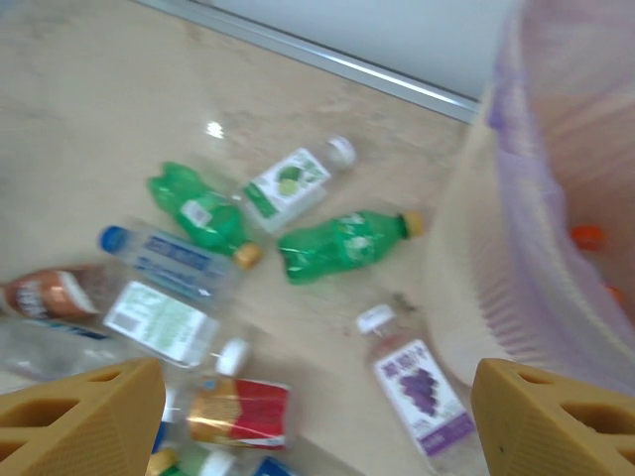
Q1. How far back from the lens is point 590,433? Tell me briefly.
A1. Approximately 60 mm.

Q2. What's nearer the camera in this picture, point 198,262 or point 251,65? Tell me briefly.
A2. Point 198,262 is in front.

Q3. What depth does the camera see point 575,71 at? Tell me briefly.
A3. 274 mm or so.

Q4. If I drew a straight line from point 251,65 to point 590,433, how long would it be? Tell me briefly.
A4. About 618 mm.

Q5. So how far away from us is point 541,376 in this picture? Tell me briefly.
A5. About 80 mm.

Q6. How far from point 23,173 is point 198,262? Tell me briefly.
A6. Best guess: 322 mm.

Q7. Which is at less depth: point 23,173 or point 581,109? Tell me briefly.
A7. Point 581,109, it seems.

